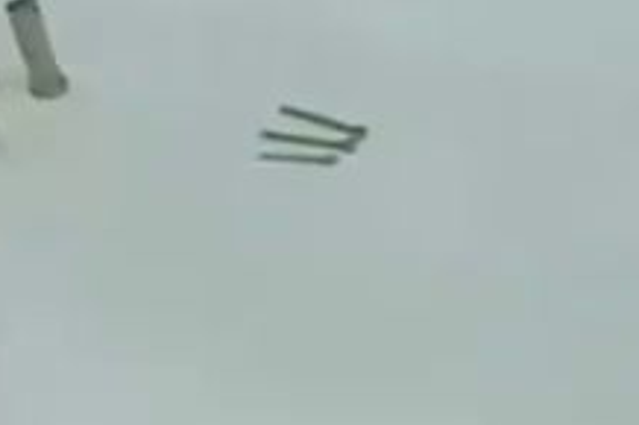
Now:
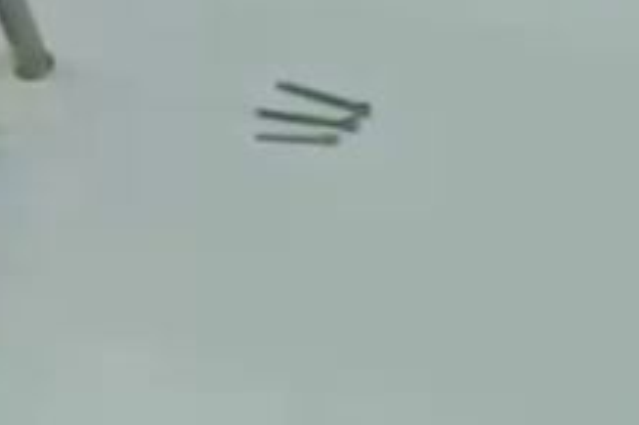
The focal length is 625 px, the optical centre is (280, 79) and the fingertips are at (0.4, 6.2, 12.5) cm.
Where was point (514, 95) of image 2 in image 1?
[506, 120]
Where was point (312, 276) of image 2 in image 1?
[310, 285]
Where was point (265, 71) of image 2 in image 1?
[267, 95]
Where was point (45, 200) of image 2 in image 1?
[56, 211]
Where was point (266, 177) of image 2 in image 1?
[268, 195]
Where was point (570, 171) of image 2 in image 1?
[557, 191]
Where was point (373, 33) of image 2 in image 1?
[372, 62]
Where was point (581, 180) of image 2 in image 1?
[568, 199]
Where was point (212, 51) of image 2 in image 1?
[218, 76]
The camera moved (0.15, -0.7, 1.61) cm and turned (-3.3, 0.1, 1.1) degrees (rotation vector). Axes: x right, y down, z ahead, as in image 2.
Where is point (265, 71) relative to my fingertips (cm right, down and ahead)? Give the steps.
In image 1: (267, 95)
Lens distortion: small
Without the rotation = (267, 95) rotated by (3.3, -0.1, -1.1) degrees = (266, 59)
Parallax in y = 59 - 71 = -12 px
Pixels from centre = 59 - 79 = -20 px
Depth = (focal length * move down - pixels from centre * move ahead) / parallax = (625 * (-0.7) - (-20) * 1.61) / (-12) = (-437.5 - (-32.2)) / (-12) = -405.3 / (-12) = 33.8 cm
Right of the camera = (x - centre x) * depth / focal length = (265 - 280) * 33.8 / 625 = -0.8 cm
Down from the camera = (y - centre y) * depth / focal length = (71 - 79) * 33.8 / 625 = -0.4 cm
Offset = (right, down, depth) - fingertips = (-0.8, -0.4, 33.8) - (0.4, 6.2, 12.5) = (-1.2, -6.6, 21.3) cm
Would closing now pinch that exact spot? no
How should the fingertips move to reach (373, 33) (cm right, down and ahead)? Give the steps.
In image 1: (372, 62)
Lens distortion: small
Without the rotation = (372, 62) rotated by (3.3, -0.1, -1.1) degrees = (370, 24)
Parallax in y = 24 - 33 = -9 px, too small to triangulate
Depth by eye ≈ 36.1 cm
Right of the camera = (x - centre x) * depth / focal length = (373 - 280) * 36.1 / 625 = 5.4 cm
Down from the camera = (y - centre y) * depth / focal length = (33 - 79) * 36.1 / 625 = -2.7 cm
Offset = (right, down, depth) - fingertips = (5.4, -2.7, 36.1) - (0.4, 6.2, 12.5) = (5.0, -8.9, 23.6) cm
Would closing now pinch that exact spot? no
